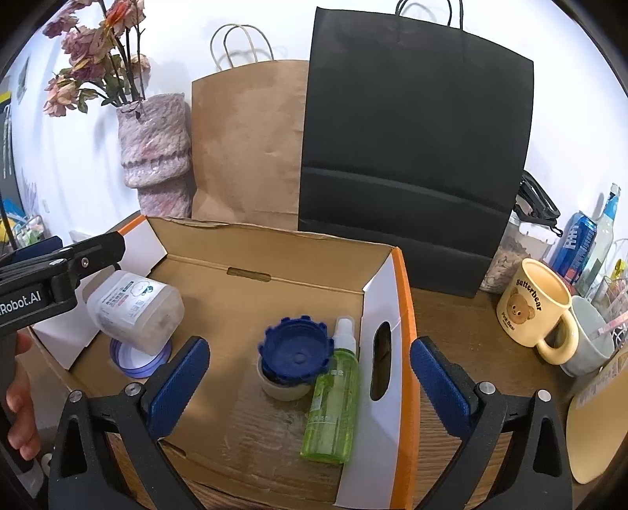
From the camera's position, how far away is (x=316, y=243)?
9.65 inches

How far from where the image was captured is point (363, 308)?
0.254 meters

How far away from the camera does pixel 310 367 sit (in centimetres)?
15.5

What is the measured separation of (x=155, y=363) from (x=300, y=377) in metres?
0.134

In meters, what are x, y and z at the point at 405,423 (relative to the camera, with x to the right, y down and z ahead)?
(0.049, 0.081, 0.098)

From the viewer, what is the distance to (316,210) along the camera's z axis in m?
0.273

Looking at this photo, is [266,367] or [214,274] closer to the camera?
[266,367]

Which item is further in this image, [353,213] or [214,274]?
[214,274]

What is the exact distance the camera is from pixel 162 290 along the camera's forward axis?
178 millimetres

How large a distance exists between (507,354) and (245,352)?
28.9cm

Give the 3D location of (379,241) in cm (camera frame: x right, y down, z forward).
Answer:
(8.0, -2.9, 27.2)

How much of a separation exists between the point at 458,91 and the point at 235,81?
0.912ft

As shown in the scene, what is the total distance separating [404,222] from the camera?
0.253 meters

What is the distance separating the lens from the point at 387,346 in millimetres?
165

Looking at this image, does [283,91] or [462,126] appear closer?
[462,126]

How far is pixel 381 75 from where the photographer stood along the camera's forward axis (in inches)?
6.86

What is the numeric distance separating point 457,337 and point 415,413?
165 millimetres

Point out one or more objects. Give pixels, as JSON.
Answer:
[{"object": "yellow mug", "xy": [528, 304]}]
